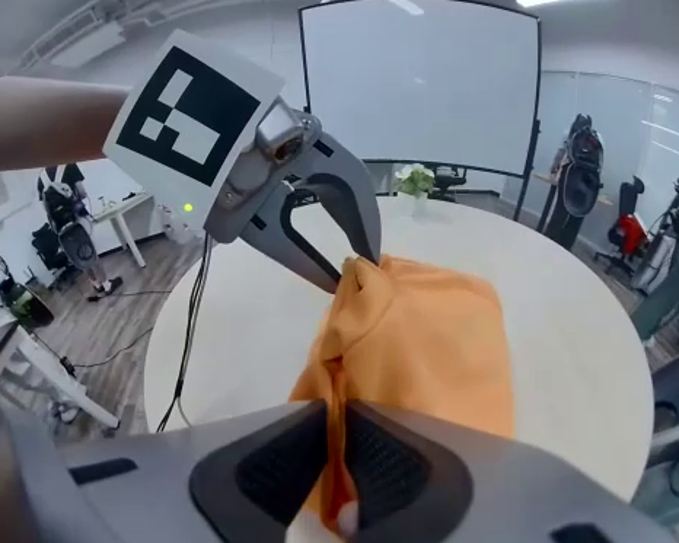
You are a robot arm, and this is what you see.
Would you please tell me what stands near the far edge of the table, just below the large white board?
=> It is a small green plant with pale flowers or leaves in a light-coloured pot.
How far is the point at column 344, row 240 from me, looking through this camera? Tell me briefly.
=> That's 53.1cm.
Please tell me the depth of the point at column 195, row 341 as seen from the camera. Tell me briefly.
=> I'd say 28.2cm.
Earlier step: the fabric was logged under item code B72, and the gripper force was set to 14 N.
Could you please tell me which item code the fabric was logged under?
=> The fabric was logged under item code B72.
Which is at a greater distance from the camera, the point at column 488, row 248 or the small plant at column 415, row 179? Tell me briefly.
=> The small plant at column 415, row 179 is deeper.
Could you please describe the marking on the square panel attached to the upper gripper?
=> It has a black square with a blocky white pattern inside, surrounded by a white border.
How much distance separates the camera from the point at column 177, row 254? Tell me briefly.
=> It's roughly 231.0cm from the lens.
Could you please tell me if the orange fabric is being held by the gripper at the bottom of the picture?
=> Yes, it is.
